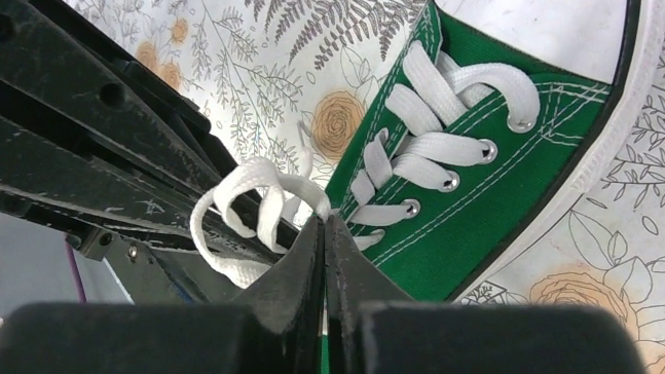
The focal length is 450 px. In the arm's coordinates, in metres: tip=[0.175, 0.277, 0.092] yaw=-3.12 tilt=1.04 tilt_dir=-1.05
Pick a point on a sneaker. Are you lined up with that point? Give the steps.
Sneaker: at (501, 117)
Where the gripper would land, going straight down: (371, 218)
Gap right in the image ≈ 0.044 m
Gap up in the image ≈ 0.036 m
Image right, in the arm's axes = (cos(yaw), sin(yaw)) = (cos(-3.12), sin(-3.12)) = (-1.000, -0.022)
Image up, in the arm's axes = (-sin(yaw), cos(yaw)) = (0.022, -1.000)
Move = gap right · image right + gap up · image up = 0.044 · (-1.000, -0.022) + 0.036 · (0.022, -1.000) = (-0.043, -0.037) m
New position = tip + move = (0.175, 0.277) + (-0.043, -0.037) = (0.132, 0.240) m
Distance to move = √((-0.043)² + (-0.037)²) = 0.057 m
Lined up (within 0.02 m)? 0.057 ≥ 0.02, so no
